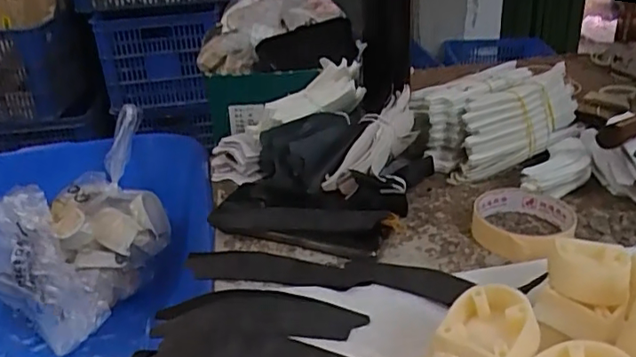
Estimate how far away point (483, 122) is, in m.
0.604
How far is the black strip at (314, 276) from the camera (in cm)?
45.4
